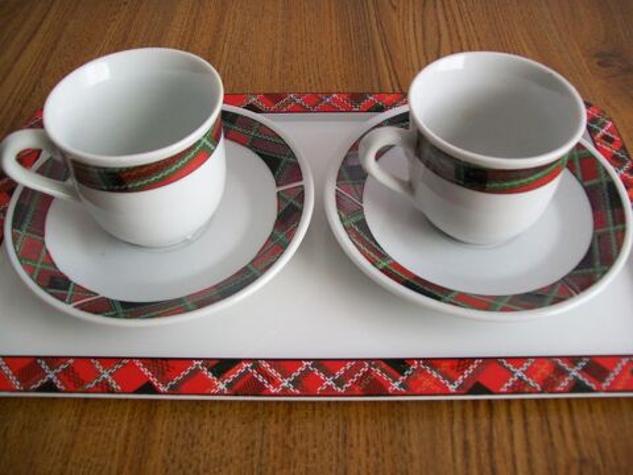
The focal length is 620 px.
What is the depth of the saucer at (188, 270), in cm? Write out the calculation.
Endpoints: (25, 284), (311, 171)
Physical span ≈ 13.2 cm
Span in the image = √((311 − 25)² + (284 − 171)²) = 308 px
Depth = focal length × physical span / span in the image = 620 × 13.2 / 308 = 26.6 cm
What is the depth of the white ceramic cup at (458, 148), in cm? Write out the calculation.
Endpoints: (549, 68), (429, 222)
Physical span ≈ 7.7 cm
Span in the image = √((549 − 429)² + (222 − 68)²) = 195 px
Depth = focal length × physical span / span in the image = 620 × 7.7 / 195 = 24.5 cm
